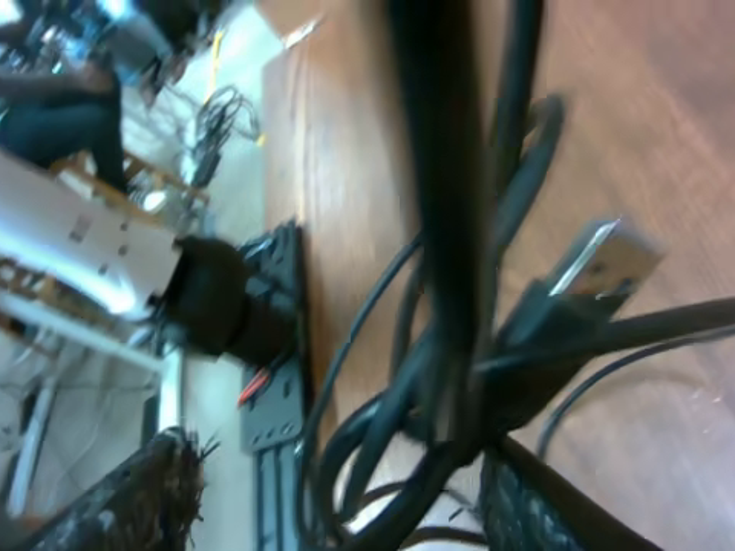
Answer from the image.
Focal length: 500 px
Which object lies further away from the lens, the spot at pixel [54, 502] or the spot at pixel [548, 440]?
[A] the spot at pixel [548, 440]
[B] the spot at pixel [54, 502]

B

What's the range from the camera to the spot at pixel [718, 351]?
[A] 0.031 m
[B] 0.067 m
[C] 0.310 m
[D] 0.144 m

C

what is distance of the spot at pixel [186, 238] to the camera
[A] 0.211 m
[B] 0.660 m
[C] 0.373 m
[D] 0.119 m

C

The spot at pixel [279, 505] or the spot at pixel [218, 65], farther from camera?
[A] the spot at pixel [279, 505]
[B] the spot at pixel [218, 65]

B

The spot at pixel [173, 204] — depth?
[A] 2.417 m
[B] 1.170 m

A

